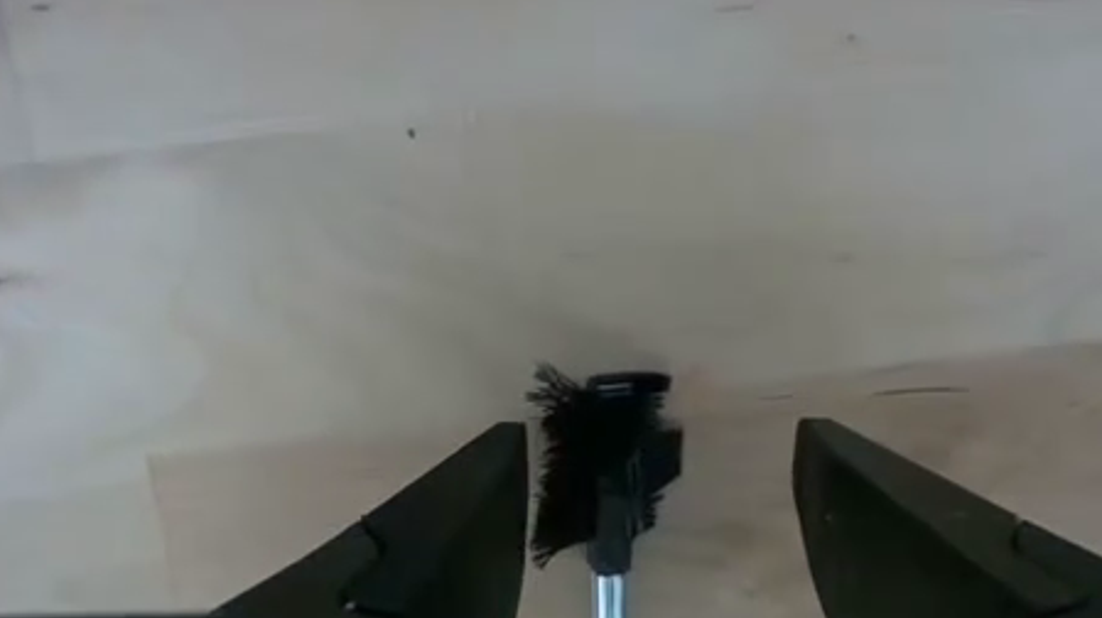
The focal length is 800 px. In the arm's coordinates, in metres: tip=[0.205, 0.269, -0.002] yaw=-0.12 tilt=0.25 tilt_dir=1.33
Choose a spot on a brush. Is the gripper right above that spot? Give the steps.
Brush: at (602, 516)
Where the gripper would land: (668, 446)
Gap right in the image ≈ -0.010 m
Gap up in the image ≈ -0.009 m
Image right, in the arm's axes = (cos(yaw), sin(yaw)) = (cos(-0.12), sin(-0.12)) = (0.993, -0.120)
Image up, in the arm's axes = (-sin(yaw), cos(yaw)) = (0.120, 0.993)
Move = gap right × image right + gap up × image up = -0.010 × (0.993, -0.120) + (-0.009) × (0.120, 0.993) = (-0.011, -0.008) m
Target = tip + move = (0.205, 0.269) + (-0.011, -0.008) = (0.194, 0.261) m
Length of the move = √((-0.011)² + (-0.008)²) = 0.014 m
Lined up (within 0.02 m)? 0.014 < 0.02, so yes
